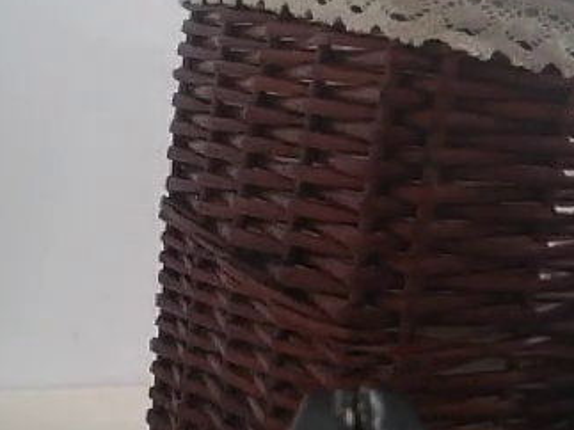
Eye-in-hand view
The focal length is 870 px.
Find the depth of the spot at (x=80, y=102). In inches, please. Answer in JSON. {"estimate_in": 25.2}
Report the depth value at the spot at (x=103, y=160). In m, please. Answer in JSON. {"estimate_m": 0.658}
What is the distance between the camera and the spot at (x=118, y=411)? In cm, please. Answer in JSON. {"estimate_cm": 64.9}
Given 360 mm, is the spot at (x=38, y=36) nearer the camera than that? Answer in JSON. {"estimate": false}
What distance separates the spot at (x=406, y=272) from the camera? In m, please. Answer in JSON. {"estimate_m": 0.303}
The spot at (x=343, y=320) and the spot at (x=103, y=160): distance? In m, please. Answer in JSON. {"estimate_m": 0.391}
